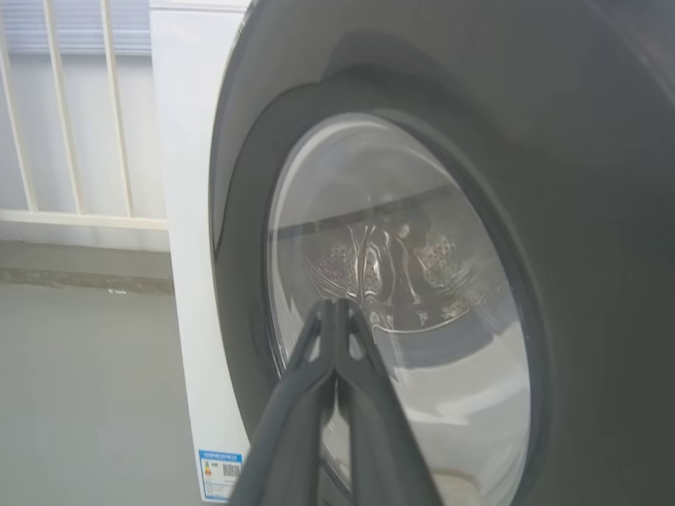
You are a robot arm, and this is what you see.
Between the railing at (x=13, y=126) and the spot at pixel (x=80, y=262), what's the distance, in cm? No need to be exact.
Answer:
49 centimetres
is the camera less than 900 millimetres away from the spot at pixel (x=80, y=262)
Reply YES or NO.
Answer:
NO
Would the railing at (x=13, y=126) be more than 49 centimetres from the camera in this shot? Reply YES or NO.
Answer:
YES
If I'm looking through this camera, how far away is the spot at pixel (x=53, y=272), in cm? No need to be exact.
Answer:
131 centimetres
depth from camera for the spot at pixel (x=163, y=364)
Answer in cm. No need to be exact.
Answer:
97 centimetres
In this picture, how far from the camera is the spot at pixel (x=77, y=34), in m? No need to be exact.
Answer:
1.10 metres
